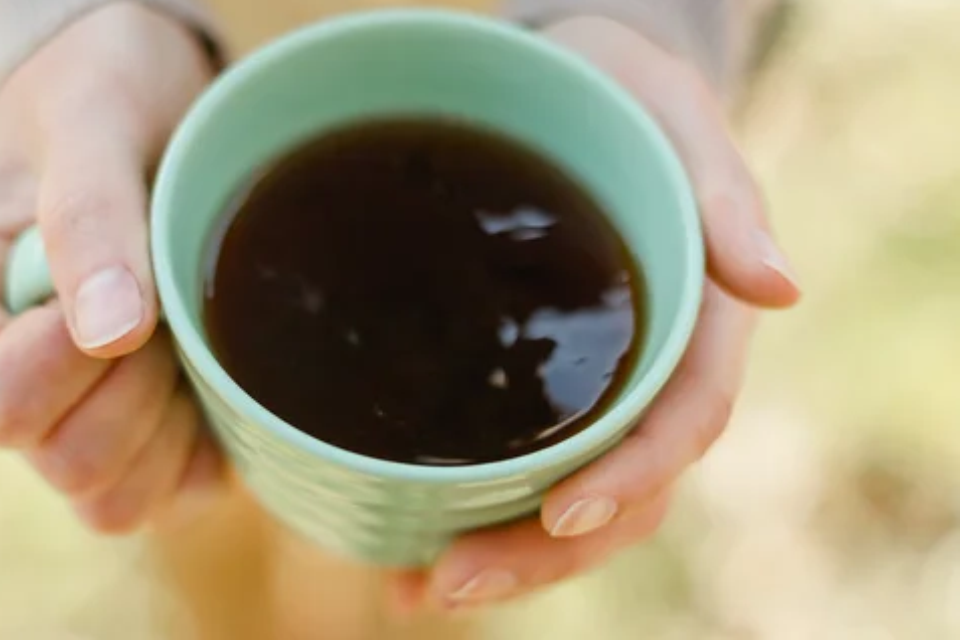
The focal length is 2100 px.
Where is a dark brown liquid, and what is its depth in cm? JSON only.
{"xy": [423, 294], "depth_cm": 36.4}
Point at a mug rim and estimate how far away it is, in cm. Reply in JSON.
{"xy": [397, 467], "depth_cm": 32.1}
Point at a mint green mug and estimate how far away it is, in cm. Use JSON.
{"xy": [411, 89], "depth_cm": 38.0}
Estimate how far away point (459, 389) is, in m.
0.353
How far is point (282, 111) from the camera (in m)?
0.372
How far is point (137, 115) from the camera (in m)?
0.379
